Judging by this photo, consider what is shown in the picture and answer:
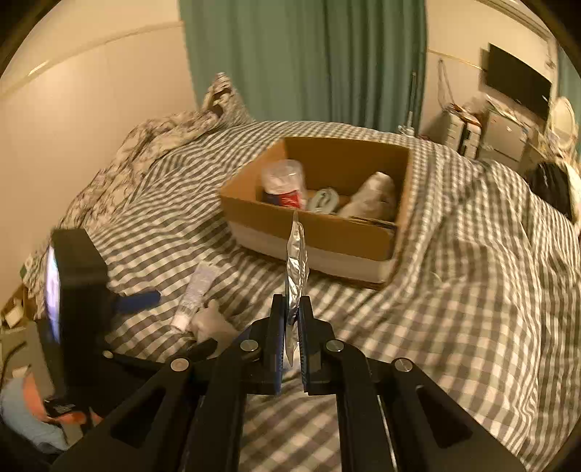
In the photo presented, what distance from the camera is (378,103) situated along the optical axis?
176.4cm

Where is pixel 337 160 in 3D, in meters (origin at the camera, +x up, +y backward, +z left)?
(0.141, -0.354, -0.078)

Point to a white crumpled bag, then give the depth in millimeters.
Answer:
(374,194), 289 millimeters

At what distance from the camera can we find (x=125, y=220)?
0.289 metres

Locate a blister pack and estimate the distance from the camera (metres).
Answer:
(297,254), 0.114 metres

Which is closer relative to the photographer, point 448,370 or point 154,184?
point 448,370

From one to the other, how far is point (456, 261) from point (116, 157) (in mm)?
791

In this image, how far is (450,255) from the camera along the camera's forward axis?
0.796 ft

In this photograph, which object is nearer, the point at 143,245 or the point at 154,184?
the point at 143,245

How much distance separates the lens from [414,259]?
0.264 meters

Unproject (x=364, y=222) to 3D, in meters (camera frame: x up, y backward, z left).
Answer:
(0.019, -0.194, -0.066)

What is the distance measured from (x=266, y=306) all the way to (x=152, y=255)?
6.73 inches

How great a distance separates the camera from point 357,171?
0.350 meters

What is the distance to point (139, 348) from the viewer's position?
7.45 inches

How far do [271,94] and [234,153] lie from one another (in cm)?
94.7

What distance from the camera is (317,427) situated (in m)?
0.110

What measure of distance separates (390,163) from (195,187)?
1.265 feet

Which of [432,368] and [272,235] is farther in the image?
[272,235]

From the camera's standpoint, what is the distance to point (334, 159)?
35.6 cm
